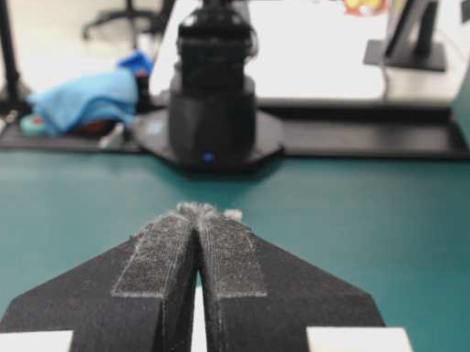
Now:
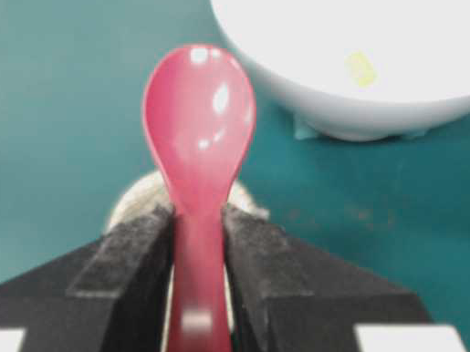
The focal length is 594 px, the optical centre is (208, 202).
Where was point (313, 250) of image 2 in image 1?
on the gripper
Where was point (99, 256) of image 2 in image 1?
on the gripper
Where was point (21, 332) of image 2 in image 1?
on the gripper
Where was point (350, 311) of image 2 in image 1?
on the gripper
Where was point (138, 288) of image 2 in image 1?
on the gripper
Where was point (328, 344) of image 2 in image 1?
on the gripper
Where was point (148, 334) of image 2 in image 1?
on the gripper
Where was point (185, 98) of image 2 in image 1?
out of view
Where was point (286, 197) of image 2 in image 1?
out of view
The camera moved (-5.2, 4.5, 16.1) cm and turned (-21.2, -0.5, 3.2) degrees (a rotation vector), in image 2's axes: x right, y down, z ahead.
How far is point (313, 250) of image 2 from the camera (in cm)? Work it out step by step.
Same point in image 1: it moves with the camera, so can't triangulate
Estimated depth ~ 11.4 cm
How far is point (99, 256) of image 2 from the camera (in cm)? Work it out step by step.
Same point in image 1: it moves with the camera, so can't triangulate
Estimated depth ~ 10.8 cm
